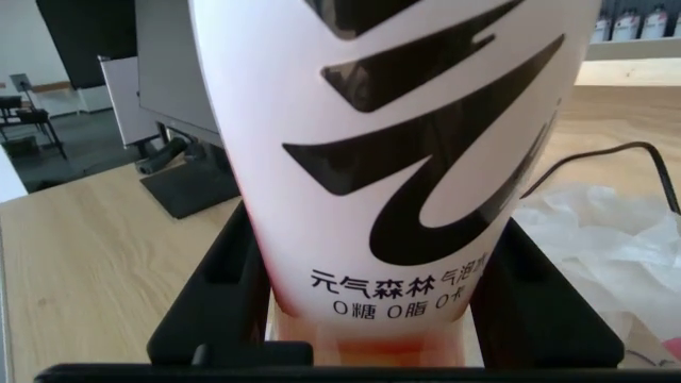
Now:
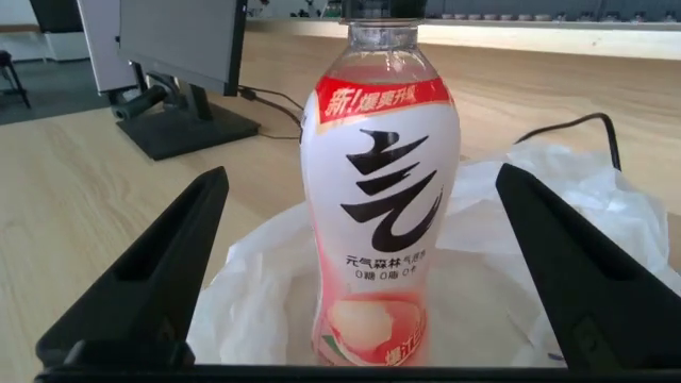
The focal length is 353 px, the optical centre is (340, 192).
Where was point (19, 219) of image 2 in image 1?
[50, 297]
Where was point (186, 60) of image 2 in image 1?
[201, 118]
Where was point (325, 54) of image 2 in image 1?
hidden
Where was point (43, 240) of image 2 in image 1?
[72, 320]
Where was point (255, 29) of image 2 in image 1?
hidden
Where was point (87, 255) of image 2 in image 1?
[114, 336]
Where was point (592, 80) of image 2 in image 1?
[627, 103]
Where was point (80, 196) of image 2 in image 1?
[107, 265]
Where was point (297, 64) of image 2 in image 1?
hidden
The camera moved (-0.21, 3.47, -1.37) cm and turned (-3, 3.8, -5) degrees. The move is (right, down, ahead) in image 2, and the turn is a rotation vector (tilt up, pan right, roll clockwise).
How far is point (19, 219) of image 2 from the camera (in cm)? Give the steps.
In image 1: (50, 297)
Lens distortion: small
Without the rotation = (50, 297) rotated by (3, -3.8, 5) degrees = (5, 255)
Disparity in y = 255 − 219 = 36 px
Pixels from centre = 255 − 192 = 63 px
Depth = (focal length × move down − pixels from centre × move ahead) / disparity = (353 × 3.47 − 63 × (-1.37)) / 36 = (1224.91 − (-86.31)) / 36 = 1311.22 / 36 = 36.4 cm
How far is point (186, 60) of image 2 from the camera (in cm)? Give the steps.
In image 1: (201, 118)
Lens distortion: small
Without the rotation = (201, 118) rotated by (3, -3.8, 5) degrees = (179, 83)
Disparity in y = 83 − 60 = 23 px
Pixels from centre = 83 − 192 = -109 px
Depth = (focal length × move down − pixels from centre × move ahead) / disparity = (353 × 3.47 − (-109) × (-1.37)) / 23 = (1224.91 − 149.33) / 23 = 1075.58 / 23 = 46.8 cm
